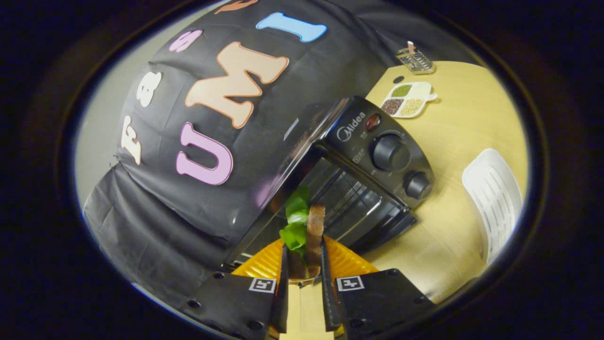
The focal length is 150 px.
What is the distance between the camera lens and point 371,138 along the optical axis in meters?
0.112

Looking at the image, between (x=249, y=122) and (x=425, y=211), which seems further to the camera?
(x=249, y=122)

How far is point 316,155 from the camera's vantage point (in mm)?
115

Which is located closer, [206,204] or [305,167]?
[305,167]

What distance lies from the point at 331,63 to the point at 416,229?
2.138 ft

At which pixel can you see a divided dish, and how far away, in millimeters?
[406,99], 299 millimeters

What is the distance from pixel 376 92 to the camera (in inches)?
18.25

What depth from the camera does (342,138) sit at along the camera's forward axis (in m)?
0.108

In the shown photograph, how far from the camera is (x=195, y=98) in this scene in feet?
1.387

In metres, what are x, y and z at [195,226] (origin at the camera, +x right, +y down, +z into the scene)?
(-0.670, 0.353, 0.716)

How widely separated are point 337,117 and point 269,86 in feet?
1.676

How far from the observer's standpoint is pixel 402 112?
0.298m

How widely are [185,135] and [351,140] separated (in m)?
0.693

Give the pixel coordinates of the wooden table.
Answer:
(467, 118)

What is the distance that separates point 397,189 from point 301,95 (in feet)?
1.693

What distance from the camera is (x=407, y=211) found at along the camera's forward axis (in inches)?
6.71

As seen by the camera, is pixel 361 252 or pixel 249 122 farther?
pixel 249 122

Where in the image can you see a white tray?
(495, 199)

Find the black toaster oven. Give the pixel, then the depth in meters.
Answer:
(377,156), 0.117 meters

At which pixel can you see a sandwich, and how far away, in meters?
(312, 231), 0.118 meters

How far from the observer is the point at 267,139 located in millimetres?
569

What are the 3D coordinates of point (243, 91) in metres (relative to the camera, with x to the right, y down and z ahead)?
(-0.229, -0.357, 0.454)
